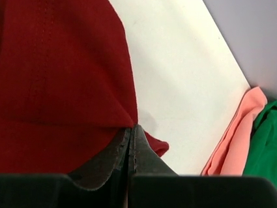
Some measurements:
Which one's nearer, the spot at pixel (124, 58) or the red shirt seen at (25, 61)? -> the red shirt seen at (25, 61)
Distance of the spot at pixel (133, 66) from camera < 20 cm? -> no
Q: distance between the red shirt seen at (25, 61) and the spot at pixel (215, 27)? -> Close to 23.6 cm.
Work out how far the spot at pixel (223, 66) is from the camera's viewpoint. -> Roughly 34.4 cm from the viewpoint.
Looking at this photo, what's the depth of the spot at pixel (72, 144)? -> It's roughly 18.2 cm from the lens.
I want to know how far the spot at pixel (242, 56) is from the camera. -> 34.7 cm from the camera.
